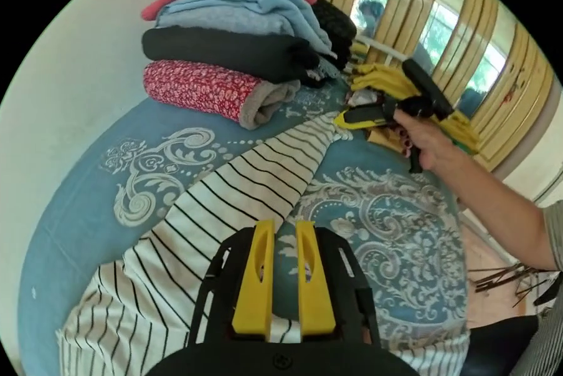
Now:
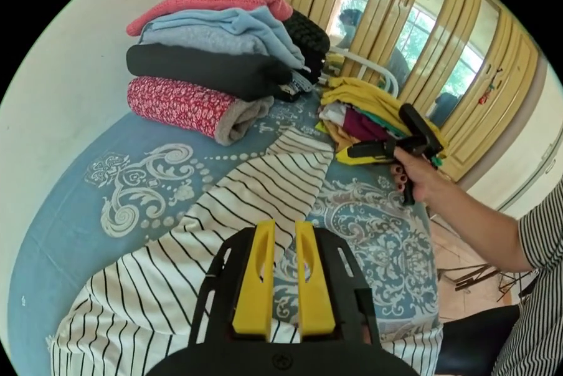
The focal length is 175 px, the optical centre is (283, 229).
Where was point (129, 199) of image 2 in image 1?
[145, 186]
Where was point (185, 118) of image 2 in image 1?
[206, 100]
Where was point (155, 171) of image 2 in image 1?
[173, 156]
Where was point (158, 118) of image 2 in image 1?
[177, 101]
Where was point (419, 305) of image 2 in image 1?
[451, 309]
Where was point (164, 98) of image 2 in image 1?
[183, 80]
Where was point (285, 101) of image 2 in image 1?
[311, 87]
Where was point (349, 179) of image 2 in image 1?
[383, 170]
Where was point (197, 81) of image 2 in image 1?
[219, 63]
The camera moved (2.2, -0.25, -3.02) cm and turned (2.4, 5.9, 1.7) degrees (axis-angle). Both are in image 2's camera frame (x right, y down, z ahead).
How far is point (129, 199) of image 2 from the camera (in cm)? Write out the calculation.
Match in image 1: (145, 186)
Lens distortion: too large to triangulate
Estimated depth ≈ 25.8 cm
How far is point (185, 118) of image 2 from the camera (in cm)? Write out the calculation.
Match in image 1: (206, 100)
Lens distortion: too large to triangulate
Estimated depth ≈ 30.8 cm
